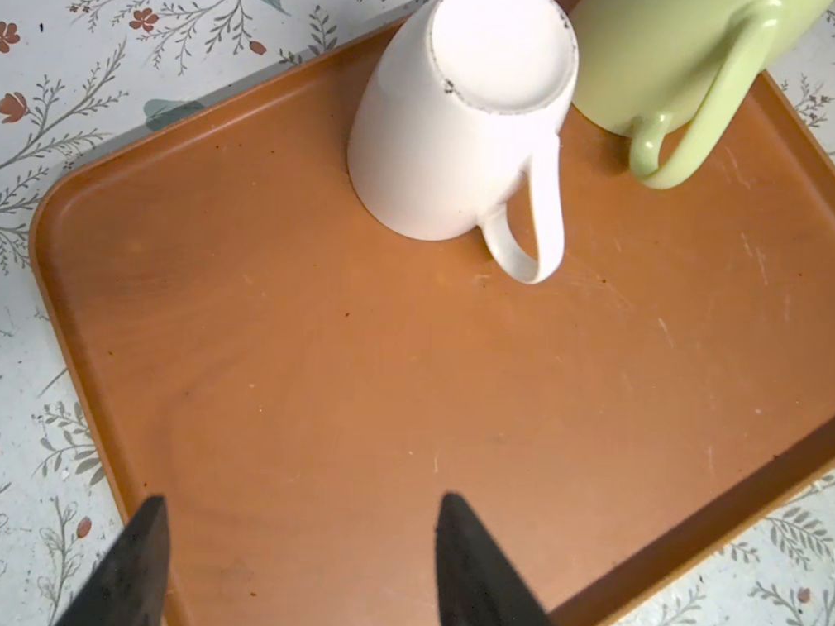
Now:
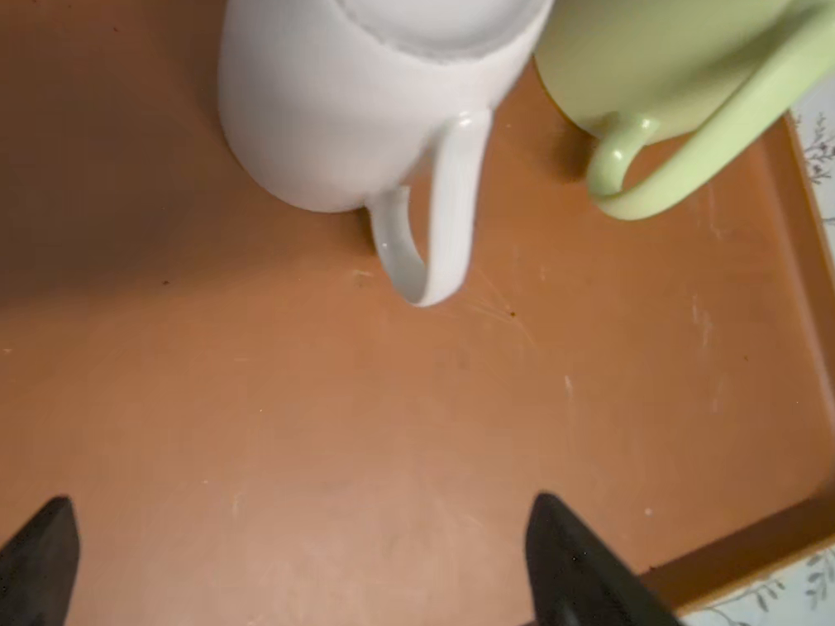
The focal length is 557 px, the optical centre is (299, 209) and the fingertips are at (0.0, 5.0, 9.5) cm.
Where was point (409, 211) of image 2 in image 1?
[510, 221]
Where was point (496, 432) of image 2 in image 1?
[616, 373]
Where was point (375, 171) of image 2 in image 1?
[490, 197]
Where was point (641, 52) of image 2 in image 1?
[645, 70]
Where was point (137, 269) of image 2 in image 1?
[326, 310]
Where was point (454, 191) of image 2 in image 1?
[545, 197]
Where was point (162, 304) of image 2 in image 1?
[348, 331]
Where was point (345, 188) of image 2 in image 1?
[468, 215]
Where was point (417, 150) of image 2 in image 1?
[517, 175]
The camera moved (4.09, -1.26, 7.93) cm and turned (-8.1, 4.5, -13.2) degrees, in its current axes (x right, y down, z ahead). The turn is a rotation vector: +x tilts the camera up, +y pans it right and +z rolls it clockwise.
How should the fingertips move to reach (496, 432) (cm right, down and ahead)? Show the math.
Match in image 1: (616, 373)
Lens distortion: small
With the camera's turn undone = (616, 373) rotated by (8.1, -4.5, 13.2) degrees = (517, 344)
Disparity in y = 344 - 432 = -88 px
Pixels from centre = 344 - 209 = 135 px
Depth = (focal length · move down - pixels from centre · move ahead) / disparity = (557 · (-1.26) - 135 · 7.93) / (-88) = (-701.82 - 1070.55) / (-88) = -1772.37 / (-88) = 20.1 cm
Right of the camera ≈ 7.1 cm
Down from the camera ≈ 7.5 cm
Offset = (right, down, depth) - fingertips = (7.1, 7.5, 20.1) - (0.0, 5.0, 9.5) = (7.1, 2.5, 10.6) cm
Between the fingers? no
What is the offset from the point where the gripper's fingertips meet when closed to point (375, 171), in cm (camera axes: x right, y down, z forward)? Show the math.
Match in image 1: (490, 197)
Lens distortion: small
With the camera's turn undone = (490, 197) rotated by (8.1, -4.5, 13.2) degrees = (451, 158)
Disparity in x = 451 - 375 = 76 px
Pixels from centre = 451 - 299 = 152 px
Depth = (focal length · move right - pixels from centre · move ahead) / disparity = (557 · 4.09 - 152 · 7.93) / 76 = (2278.13 - 1205.36) / 76 = 1072.77 / 76 = 14.1 cm
Right of the camera = (x - centre x) · depth / focal length = (375 - 299) · 14.1 / 557 = 1.9 cm
Down from the camera = (y - centre y) · depth / focal length = (171 - 209) · 14.1 / 557 = -1.0 cm
Offset = (right, down, depth) - fingertips = (1.9, -1.0, 14.1) - (0.0, 5.0, 9.5) = (1.9, -6.0, 4.6) cm
Between the fingers? no
